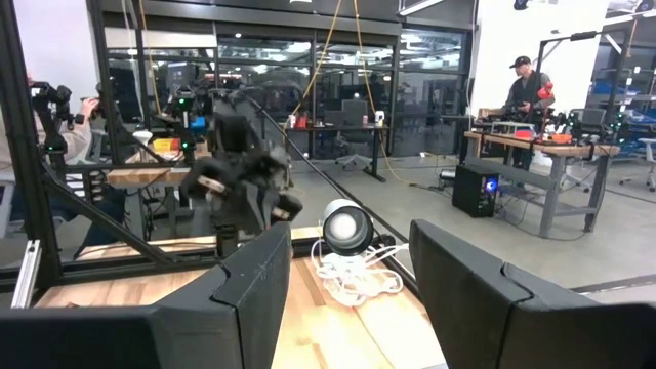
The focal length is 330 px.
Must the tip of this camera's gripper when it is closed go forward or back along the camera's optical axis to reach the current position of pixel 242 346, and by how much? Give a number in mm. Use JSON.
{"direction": "back", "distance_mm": 48}

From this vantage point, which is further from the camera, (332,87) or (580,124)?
(332,87)

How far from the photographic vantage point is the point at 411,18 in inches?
193.50

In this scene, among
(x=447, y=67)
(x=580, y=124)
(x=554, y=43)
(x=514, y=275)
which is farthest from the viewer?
(x=447, y=67)

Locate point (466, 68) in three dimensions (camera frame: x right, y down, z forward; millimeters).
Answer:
(2200, -1799, 5184)

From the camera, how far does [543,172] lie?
316.9 cm

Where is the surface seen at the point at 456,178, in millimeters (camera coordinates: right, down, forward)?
(1461, -57, 3726)

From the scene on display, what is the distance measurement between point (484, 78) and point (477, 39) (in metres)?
0.587

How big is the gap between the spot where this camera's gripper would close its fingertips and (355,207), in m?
0.643

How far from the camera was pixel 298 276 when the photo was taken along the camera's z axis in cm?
78.0

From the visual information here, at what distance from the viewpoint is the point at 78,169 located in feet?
5.833

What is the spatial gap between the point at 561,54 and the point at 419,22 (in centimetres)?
214.2

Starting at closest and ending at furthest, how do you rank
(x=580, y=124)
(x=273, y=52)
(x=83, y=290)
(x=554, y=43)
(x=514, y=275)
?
1. (x=514, y=275)
2. (x=83, y=290)
3. (x=580, y=124)
4. (x=554, y=43)
5. (x=273, y=52)

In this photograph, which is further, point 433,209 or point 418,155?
point 418,155

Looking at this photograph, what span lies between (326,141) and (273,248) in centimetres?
534.8

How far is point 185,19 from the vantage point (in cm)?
423.4

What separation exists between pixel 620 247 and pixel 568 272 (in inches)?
34.36

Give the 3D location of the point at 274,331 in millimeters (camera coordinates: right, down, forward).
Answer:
(-13, 38, 86)

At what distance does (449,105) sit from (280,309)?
18.722 feet

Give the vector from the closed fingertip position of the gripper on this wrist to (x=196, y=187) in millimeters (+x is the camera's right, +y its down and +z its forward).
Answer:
(-177, -14, 324)

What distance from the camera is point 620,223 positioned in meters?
3.461

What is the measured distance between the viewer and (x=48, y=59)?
3449 millimetres

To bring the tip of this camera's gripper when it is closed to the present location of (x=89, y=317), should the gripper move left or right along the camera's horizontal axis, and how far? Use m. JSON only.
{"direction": "left", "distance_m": 0.036}

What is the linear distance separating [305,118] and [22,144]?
4410mm

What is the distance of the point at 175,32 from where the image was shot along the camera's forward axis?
167.44 inches

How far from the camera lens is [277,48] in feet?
15.117

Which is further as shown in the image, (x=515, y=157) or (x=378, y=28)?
(x=378, y=28)
